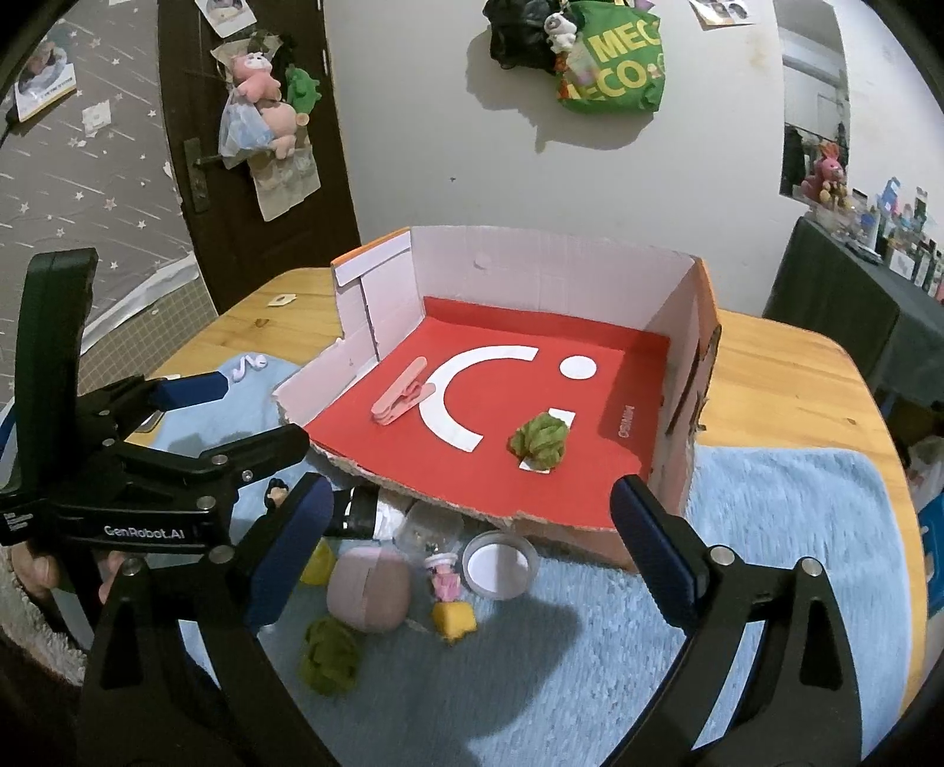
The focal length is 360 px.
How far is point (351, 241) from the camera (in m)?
1.57
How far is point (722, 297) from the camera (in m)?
1.09
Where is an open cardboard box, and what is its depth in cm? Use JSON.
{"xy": [531, 266], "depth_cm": 31.9}
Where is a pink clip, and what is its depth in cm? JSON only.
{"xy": [405, 393], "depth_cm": 28.4}
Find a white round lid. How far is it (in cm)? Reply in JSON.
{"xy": [499, 564], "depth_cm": 18.6}
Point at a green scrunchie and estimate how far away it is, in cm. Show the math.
Location: (540, 443)
Endpoints: (527, 422), (558, 464)
Apparent size = sqrt((558 - 527)^2 + (464 - 422)^2) = 52 px
Real size ≈ 3.4 cm
Depth = focal length * real size / apparent size = 360 * 3.4 / 52 = 23.5 cm
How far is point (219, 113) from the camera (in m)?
0.76
